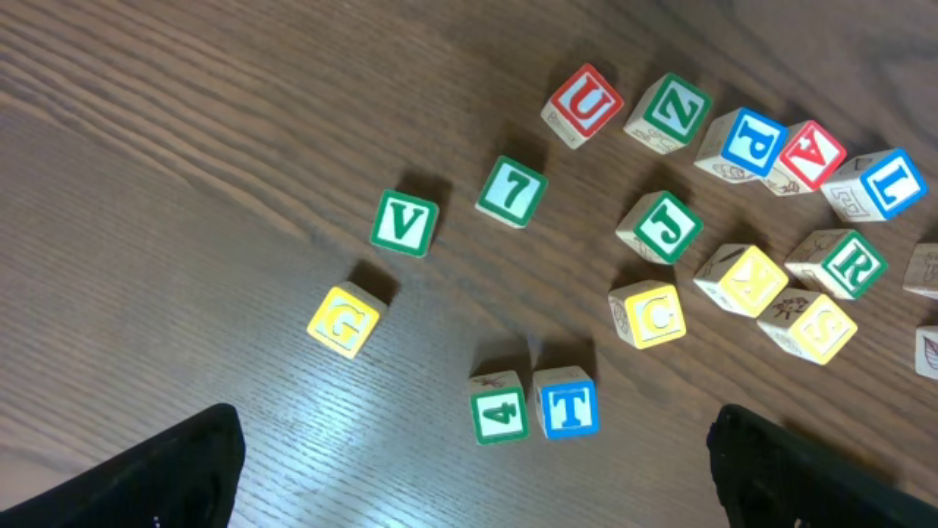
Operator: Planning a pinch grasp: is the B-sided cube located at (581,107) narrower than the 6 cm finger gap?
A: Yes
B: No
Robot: A
